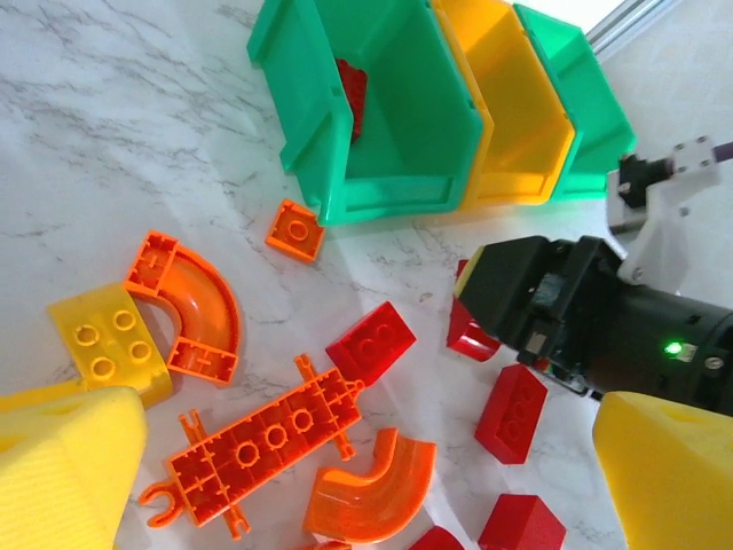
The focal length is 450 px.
Operator: Ignoring left-right and up-down, how far ahead of the fingers along the approach axis is the green bin at pixel (408, 165) in m? Answer in JSON.
Robot: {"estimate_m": 0.290}
Operator: Compute the lateral displacement of the green bin at pixel (408, 165) from the center of the fingertips. Give it in m. Answer in JSON. Count left as positive.
Robot: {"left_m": -0.029}
Operator: Is the gripper lined up with the small orange square to within 0.03 m? Answer in JSON.
Robot: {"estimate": false}
Operator: lateral/vertical alignment correction for the orange arch at pixel (352, 509)
Give it in m. Answer in JSON. Use signs: + is left and down.
Robot: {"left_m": 0.009, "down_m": 0.154}
Operator: Can you tell how far the small orange square is from the camera in m? Answer in JSON.
Robot: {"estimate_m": 0.284}
Operator: how far do the fingers have to go forward to get to the orange arch at pixel (352, 509)
Give it in m. Answer in JSON.
Robot: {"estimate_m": 0.076}
